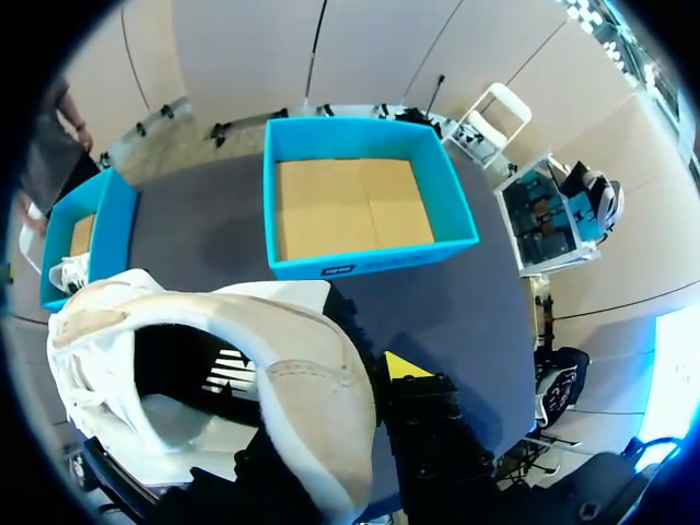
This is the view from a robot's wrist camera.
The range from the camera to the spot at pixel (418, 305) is 492 millimeters.
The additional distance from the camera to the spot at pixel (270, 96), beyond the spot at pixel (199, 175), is 718 millimeters.
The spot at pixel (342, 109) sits 1551 millimeters from the camera.
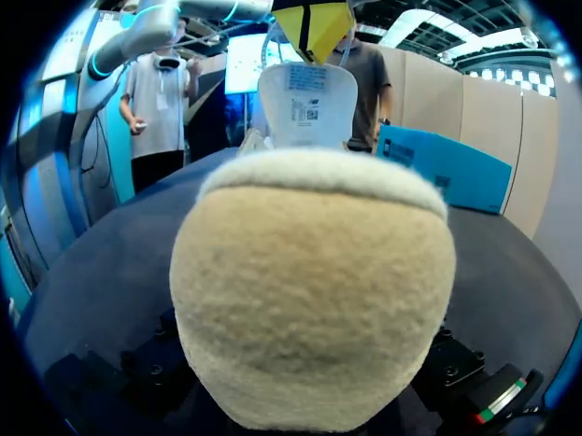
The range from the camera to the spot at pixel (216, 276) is 41 millimeters.
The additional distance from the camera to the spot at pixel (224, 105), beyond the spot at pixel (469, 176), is 1407 millimeters.
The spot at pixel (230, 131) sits 1903 millimeters from the camera.
